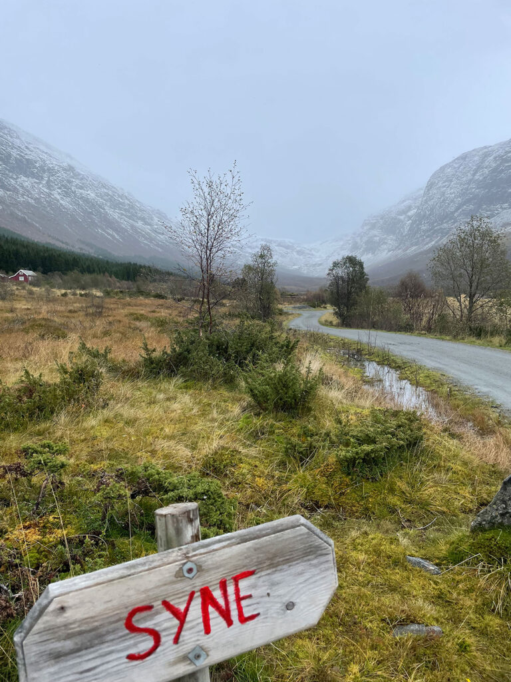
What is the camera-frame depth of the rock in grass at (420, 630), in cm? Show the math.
Edge pixels: (393, 630), (442, 630)
Physical size across the line of sight ≈ 27.5 cm
Size in the image = 442 - 393 = 49 px
Focal length ≈ 340 px
Distance = focal length * physical size / size in the image = 340 * 27.5 / 49 = 190.8 cm
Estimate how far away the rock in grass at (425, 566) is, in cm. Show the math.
Edge pixels: (405, 557), (441, 572)
Physical size across the line of sight ≈ 27.0 cm
Size in the image = sqrt((441 - 405)^2 + (572 - 557)^2) = 39 px
Distance = focal length * physical size / size in the image = 340 * 27.0 / 39 = 235.4 cm
